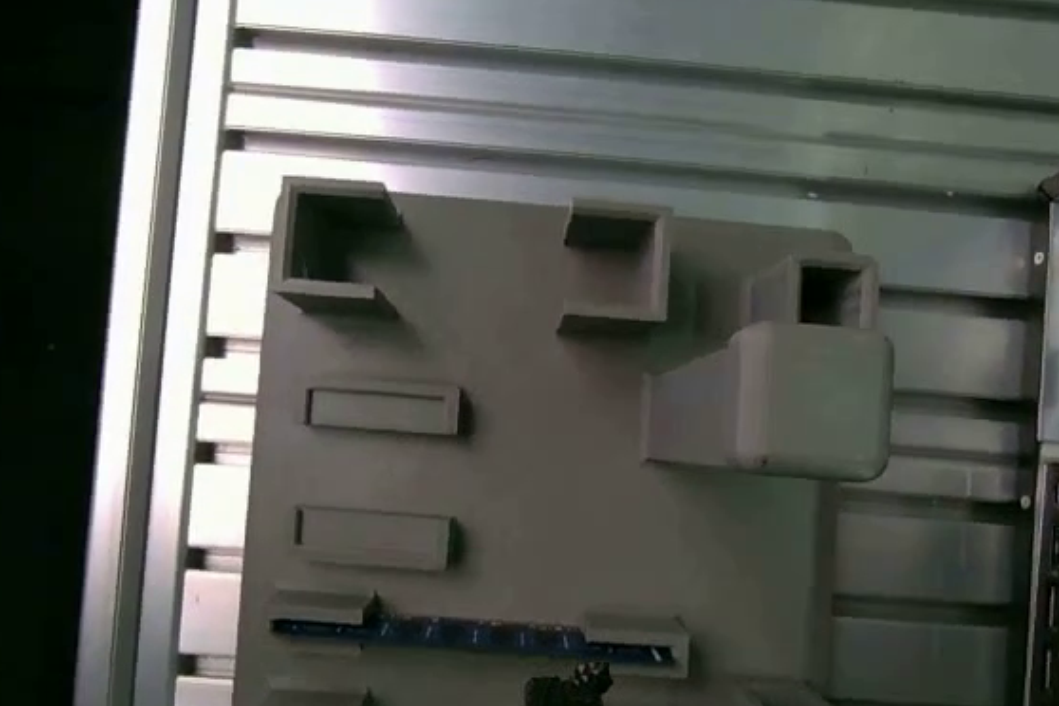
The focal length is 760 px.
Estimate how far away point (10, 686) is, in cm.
103.1
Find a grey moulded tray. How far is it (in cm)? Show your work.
Position in the image: (469, 522)
Edge pixels: (254, 465), (823, 506)
Apparent size = √((823 − 254)² + (506 − 465)²) = 570 px
Real size ≈ 21.0 cm
Depth = focal length × real size ÷ apparent size = 760 × 21.0 ÷ 570 = 28.0 cm
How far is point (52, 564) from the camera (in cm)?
103.6
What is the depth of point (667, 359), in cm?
27.7
